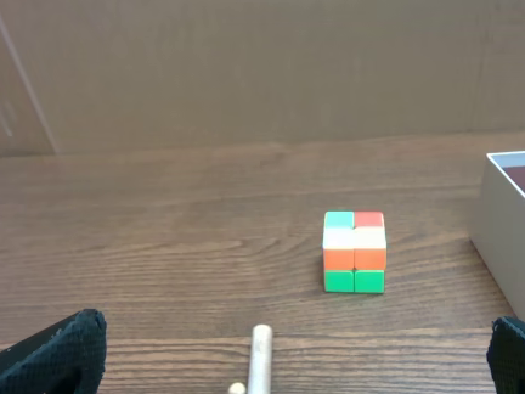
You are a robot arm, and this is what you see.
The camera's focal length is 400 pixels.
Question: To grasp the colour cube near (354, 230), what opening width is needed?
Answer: approximately 1.9 inches

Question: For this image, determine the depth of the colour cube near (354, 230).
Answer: approximately 12.6 inches

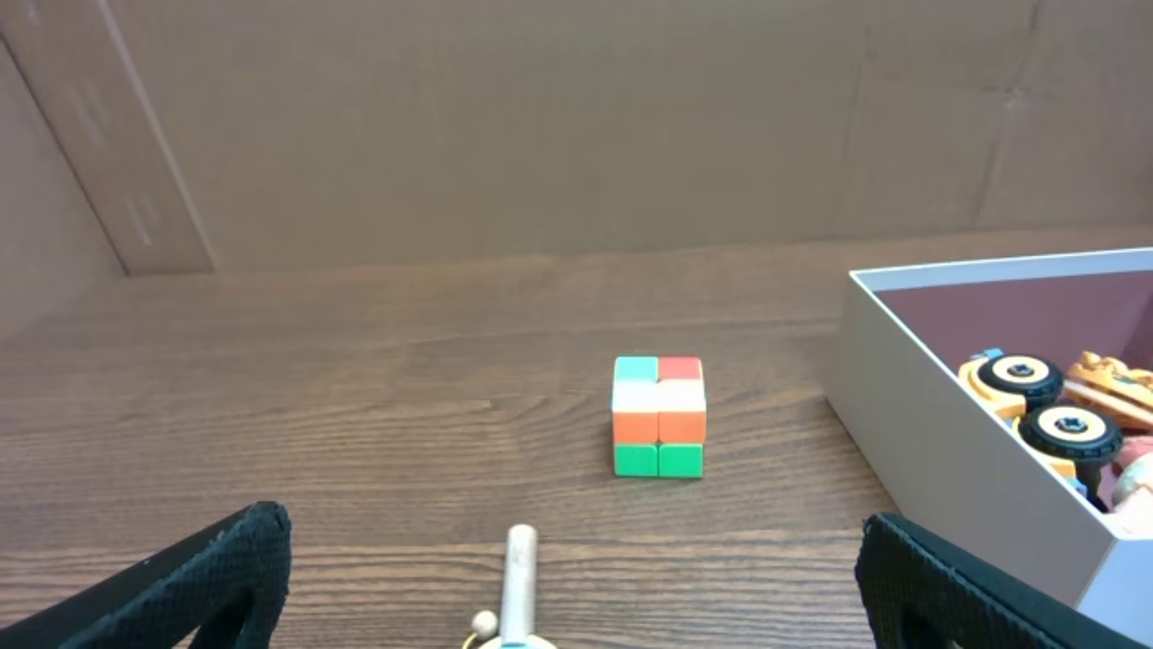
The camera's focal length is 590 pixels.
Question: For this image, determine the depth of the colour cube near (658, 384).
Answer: approximately 12.6 inches

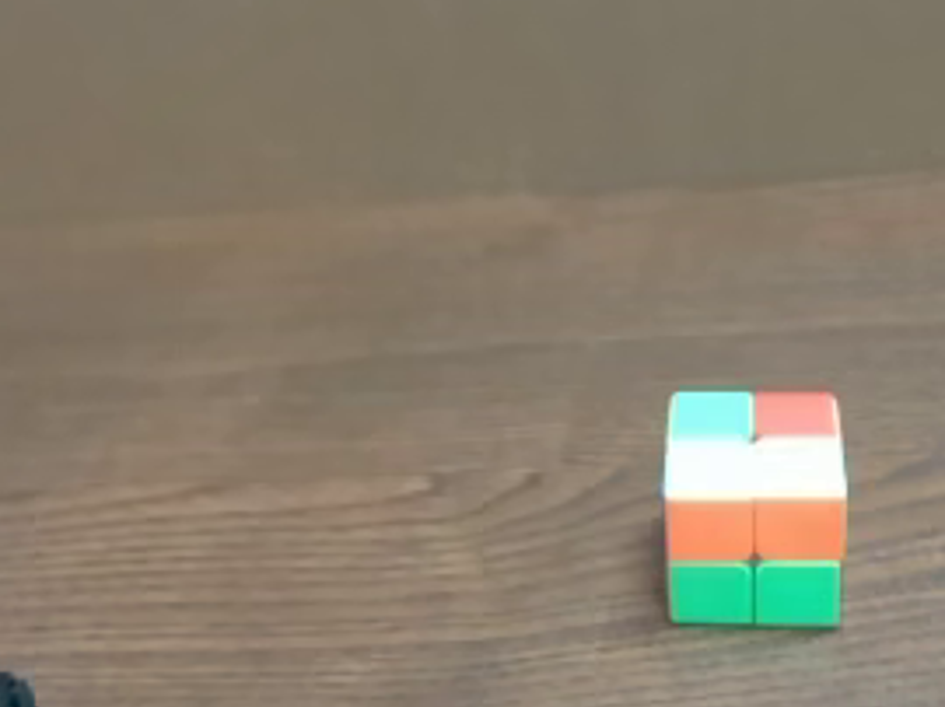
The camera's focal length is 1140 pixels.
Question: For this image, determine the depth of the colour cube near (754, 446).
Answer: approximately 12.7 inches

